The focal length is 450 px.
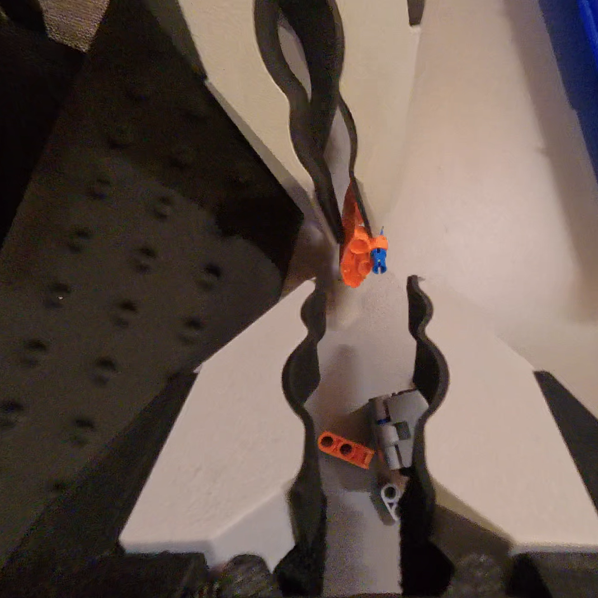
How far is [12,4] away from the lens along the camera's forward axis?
540 millimetres

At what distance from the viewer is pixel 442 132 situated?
0.212m

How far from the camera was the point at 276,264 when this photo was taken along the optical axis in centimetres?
18.7

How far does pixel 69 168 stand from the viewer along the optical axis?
18.8 cm

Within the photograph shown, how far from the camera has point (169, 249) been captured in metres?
0.180

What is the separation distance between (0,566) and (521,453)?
17.0cm

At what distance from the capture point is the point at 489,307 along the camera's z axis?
0.192 meters

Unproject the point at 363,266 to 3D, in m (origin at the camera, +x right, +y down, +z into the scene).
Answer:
(0.025, -0.011, 0.159)

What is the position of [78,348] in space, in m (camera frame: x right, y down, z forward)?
(-0.075, 0.019, 0.173)

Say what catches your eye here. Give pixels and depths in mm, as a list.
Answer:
- black studded panel [92,312]: 176 mm
- short orange beam [344,446]: 179 mm
- grey assembly [392,427]: 151 mm

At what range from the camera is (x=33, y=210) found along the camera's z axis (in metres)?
0.185

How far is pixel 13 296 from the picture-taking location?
178 millimetres
